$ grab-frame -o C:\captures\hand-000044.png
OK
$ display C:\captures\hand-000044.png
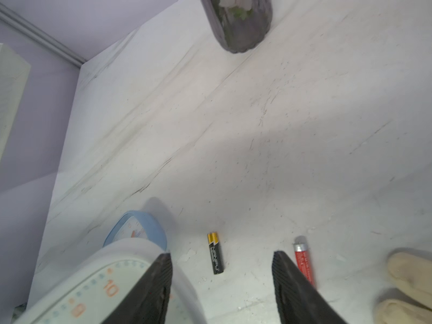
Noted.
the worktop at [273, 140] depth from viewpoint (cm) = 25.8
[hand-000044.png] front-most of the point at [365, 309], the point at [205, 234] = point at [365, 309]
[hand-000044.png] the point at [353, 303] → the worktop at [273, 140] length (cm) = 18.7
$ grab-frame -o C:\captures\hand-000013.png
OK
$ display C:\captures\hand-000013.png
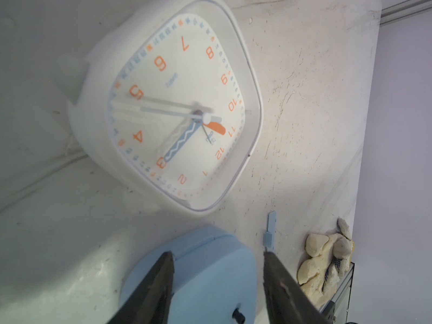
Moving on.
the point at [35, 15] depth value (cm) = 7.7
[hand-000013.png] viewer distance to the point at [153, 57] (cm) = 7.6
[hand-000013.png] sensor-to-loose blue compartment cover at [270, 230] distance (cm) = 22.3
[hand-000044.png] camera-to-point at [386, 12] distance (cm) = 22.2
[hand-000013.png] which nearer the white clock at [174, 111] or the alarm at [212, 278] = white clock
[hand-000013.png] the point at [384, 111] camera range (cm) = 53.5
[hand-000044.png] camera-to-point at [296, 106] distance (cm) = 25.2
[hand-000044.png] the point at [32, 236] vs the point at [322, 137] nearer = point at [322, 137]
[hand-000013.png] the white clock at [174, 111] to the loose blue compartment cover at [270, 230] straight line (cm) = 19.1
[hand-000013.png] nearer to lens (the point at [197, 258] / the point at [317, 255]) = point at [197, 258]
